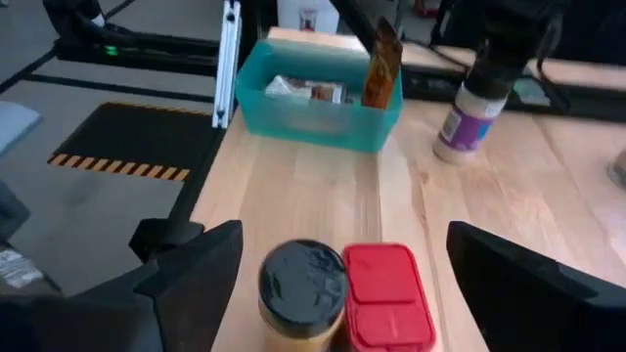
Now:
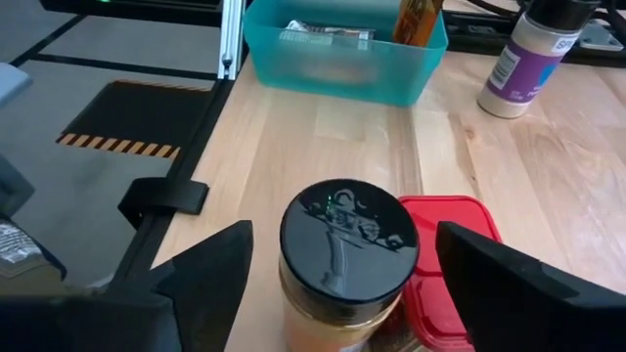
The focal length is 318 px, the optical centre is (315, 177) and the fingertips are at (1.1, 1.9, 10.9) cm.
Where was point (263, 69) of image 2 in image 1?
[252, 122]
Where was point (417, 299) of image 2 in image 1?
[354, 321]
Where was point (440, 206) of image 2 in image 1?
[378, 252]
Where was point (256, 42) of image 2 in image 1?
[246, 102]
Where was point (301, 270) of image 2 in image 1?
[271, 302]
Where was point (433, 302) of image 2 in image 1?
[366, 323]
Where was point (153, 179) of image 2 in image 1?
[157, 221]
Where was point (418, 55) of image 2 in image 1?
[379, 115]
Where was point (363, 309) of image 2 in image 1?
[311, 328]
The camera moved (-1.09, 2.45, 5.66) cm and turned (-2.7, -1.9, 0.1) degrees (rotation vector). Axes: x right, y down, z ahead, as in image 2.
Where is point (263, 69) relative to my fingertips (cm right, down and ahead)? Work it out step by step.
Match in image 1: (252, 122)
Lens distortion: small
With the camera's turn undone = (252, 122) rotated by (2.7, 1.9, -0.1) degrees = (262, 107)
Shift in y = 107 - 69 = 38 px
Pixels from centre = 107 - 177 = -70 px
Depth = (focal length * move down - pixels from centre * move ahead) / shift = (318 * 2.45 - (-70) * 5.66) / 38 = (779.1 - (-396.2)) / 38 = 1175.3 / 38 = 30.9 cm
Right of the camera = (x - centre x) * depth / focal length = (263 - 315) * 30.9 / 318 = -5.1 cm
Down from the camera = (y - centre y) * depth / focal length = (69 - 177) * 30.9 / 318 = -10.5 cm
From the fingertips = (right, down, depth) - fingertips = (-5.1, -10.5, 30.9) - (1.1, 1.9, 10.9) = (-6.2, -12.4, 20.0) cm
Is that point where the fingertips would close? no
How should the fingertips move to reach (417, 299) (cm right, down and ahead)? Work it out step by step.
Match in image 1: (354, 321)
Lens distortion: small
With the camera's turn undone = (354, 321) rotated by (2.7, 1.9, -0.1) degrees = (364, 304)
Shift in x = 364 - 417 = -53 px
Pixels from centre = 364 - 315 = 49 px
Depth = (focal length * move right - pixels from centre * move ahead) / shift = (318 * (-1.09) - 49 * 5.66) / (-53) = (-346.62 - 277.34) / (-53) = -623.96 / (-53) = 11.8 cm
Right of the camera = (x - centre x) * depth / focal length = (417 - 315) * 11.8 / 318 = 3.8 cm
Down from the camera = (y - centre y) * depth / focal length = (299 - 177) * 11.8 / 318 = 4.5 cm
From the fingertips = (right, down, depth) - fingertips = (3.8, 4.5, 11.8) - (1.1, 1.9, 10.9) = (2.7, 2.6, 0.9) cm
Is that point where the fingertips would close? no
